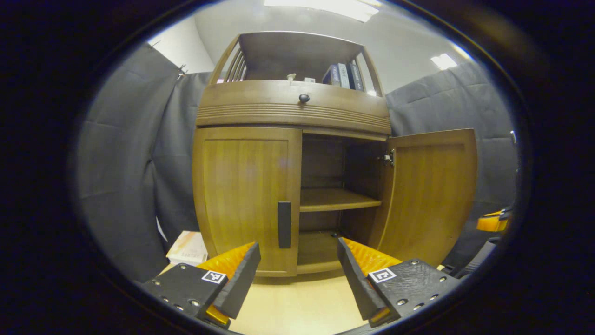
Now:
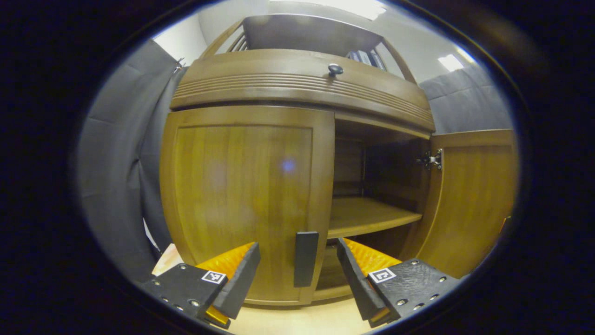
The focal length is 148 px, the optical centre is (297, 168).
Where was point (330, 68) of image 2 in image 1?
[300, 97]
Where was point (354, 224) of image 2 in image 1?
[321, 204]
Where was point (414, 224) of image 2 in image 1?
[378, 209]
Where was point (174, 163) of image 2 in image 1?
[202, 163]
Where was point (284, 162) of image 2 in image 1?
[271, 161]
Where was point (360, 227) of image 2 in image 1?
[325, 205]
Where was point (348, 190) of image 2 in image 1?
[334, 183]
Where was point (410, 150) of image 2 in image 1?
[374, 150]
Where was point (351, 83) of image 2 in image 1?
[316, 106]
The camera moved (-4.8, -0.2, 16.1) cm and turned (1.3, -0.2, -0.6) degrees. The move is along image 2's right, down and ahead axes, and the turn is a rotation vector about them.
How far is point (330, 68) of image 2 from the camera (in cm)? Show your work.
Match in image 1: (300, 97)
Lens distortion: too large to triangulate
Depth ~ 21.1 cm
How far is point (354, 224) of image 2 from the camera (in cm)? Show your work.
Match in image 1: (321, 204)
Lens distortion: too large to triangulate
Depth ~ 28.2 cm
